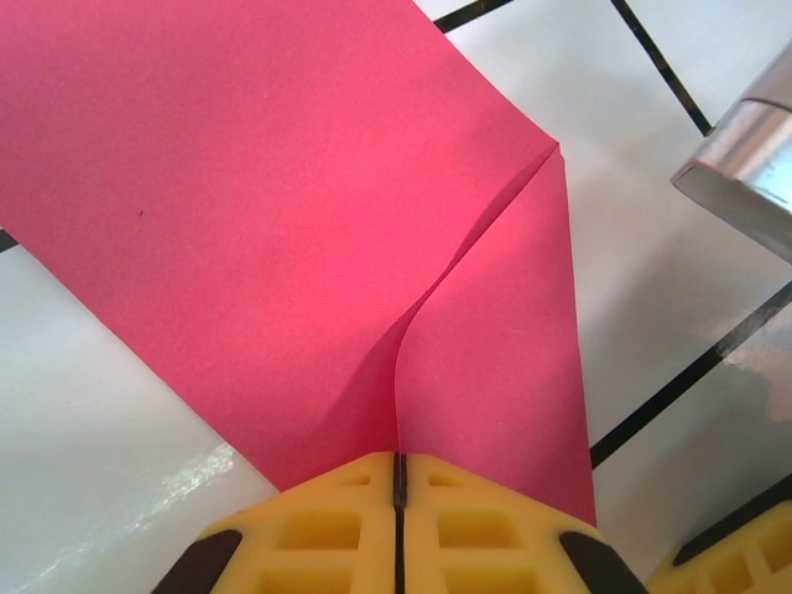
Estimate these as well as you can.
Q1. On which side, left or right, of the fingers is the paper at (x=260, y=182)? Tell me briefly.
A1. Should be left.

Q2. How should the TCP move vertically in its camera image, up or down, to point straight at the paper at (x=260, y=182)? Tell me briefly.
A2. Go up.

